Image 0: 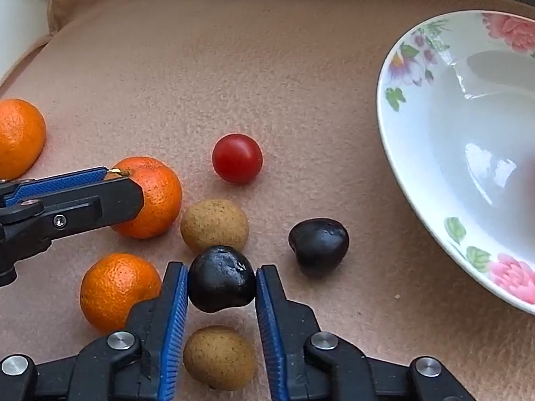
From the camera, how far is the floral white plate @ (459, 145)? 136 millimetres
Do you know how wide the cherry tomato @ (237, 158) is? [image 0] 25 millimetres
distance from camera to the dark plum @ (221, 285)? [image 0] 115 millimetres
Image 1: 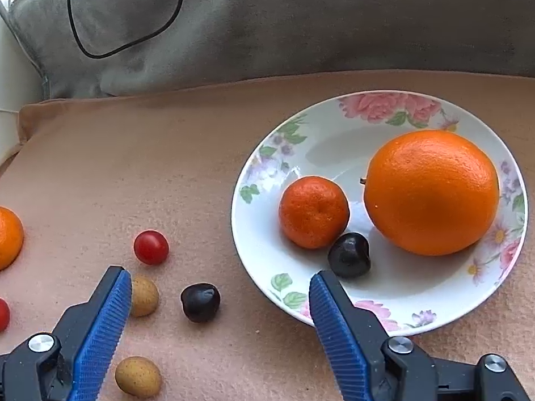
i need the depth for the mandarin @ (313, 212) 183 millimetres
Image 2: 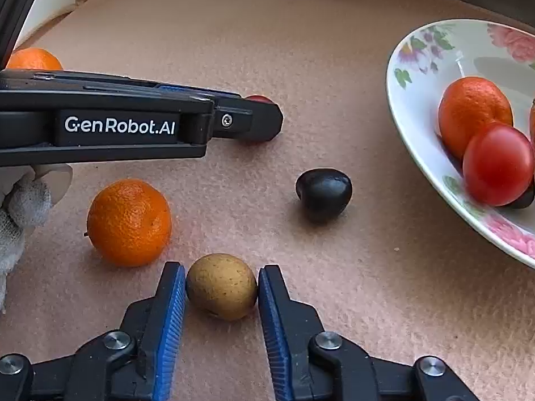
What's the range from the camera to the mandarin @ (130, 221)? 134 millimetres
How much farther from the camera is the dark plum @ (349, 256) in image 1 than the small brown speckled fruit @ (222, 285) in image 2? 57 millimetres
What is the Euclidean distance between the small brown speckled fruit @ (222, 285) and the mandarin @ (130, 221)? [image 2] 45 millimetres
